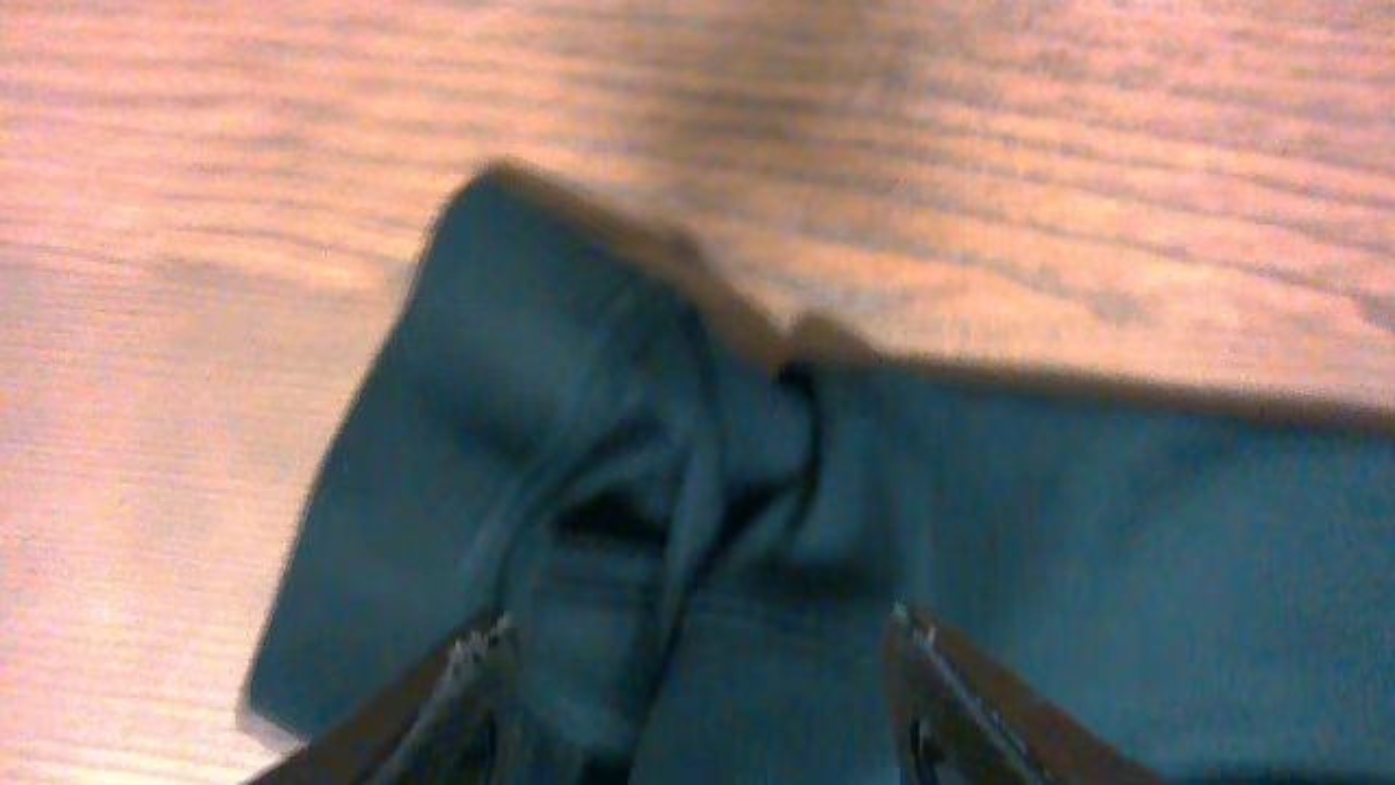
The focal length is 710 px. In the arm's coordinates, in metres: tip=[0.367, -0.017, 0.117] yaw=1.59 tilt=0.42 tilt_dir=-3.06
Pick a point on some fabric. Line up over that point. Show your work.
Fabric: at (694, 511)
Going straight down, the gripper lands at: (710, 496)
Gap right in the image ≈ -0.005 m
Gap up in the image ≈ -0.004 m
Image right, in the arm's axes = (cos(yaw), sin(yaw)) = (cos(1.59), sin(1.59)) = (-0.019, 1.000)
Image up, in the arm's axes = (-sin(yaw), cos(yaw)) = (-1.000, -0.019)
Move = gap right × image right + gap up × image up = -0.005 × (-0.019, 1.000) + (-0.004) × (-1.000, -0.019) = (0.004, -0.005) m
Target = tip + move = (0.367, -0.017) + (0.004, -0.005) = (0.371, -0.022) m
Distance to move = √(0.004² + (-0.005)²) = 0.006 m
Already lined up (within 0.02 m)? 0.006 < 0.02, so yes
